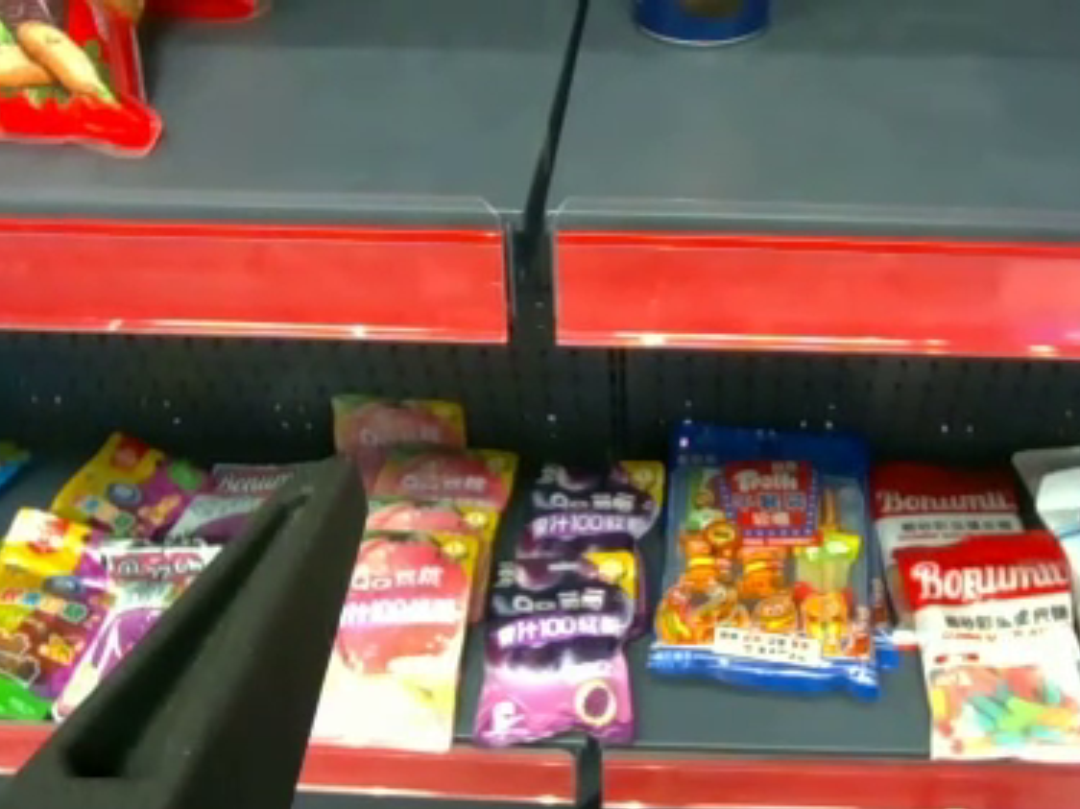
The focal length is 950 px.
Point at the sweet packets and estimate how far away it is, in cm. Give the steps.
Position in the image: (732, 562)
Edge pixels: (668, 551), (875, 567)
Size in pixels = √((875 - 668)² + (567 - 551)²) = 208 px
Actual size ≈ 15.6 cm
Distance = focal length × actual size / size in pixels = 950 × 15.6 / 208 = 71.2 cm
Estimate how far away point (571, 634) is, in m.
0.688
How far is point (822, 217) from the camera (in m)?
0.336
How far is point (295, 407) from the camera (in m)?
0.828
